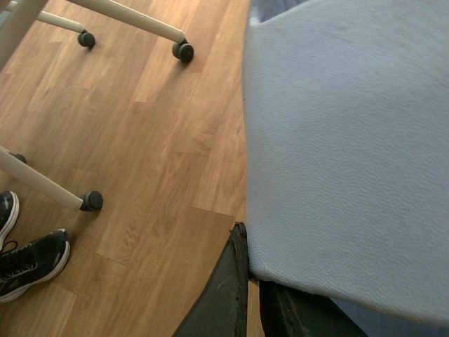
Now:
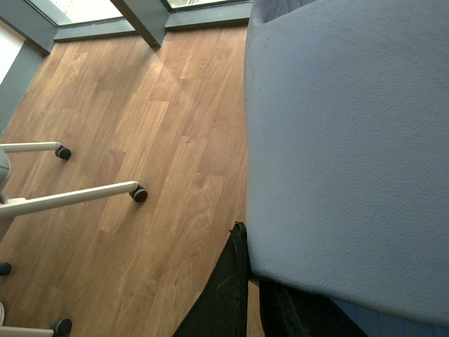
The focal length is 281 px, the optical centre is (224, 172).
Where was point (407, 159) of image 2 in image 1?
moved
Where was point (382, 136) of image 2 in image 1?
moved
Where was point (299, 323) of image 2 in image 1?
on the gripper
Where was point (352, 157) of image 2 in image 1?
moved
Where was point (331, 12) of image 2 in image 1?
moved
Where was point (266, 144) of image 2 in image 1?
moved
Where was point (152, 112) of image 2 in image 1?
hidden
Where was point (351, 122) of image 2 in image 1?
moved
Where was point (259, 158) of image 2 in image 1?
moved
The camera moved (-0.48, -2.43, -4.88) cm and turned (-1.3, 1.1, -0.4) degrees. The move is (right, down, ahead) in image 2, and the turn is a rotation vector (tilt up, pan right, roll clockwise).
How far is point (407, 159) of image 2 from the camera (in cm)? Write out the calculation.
Same point in image 1: it moved, so can't triangulate
Depth by eye ≈ 5.8 cm
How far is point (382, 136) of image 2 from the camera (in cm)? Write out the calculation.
Same point in image 1: it moved, so can't triangulate
Depth by eye ≈ 6.0 cm
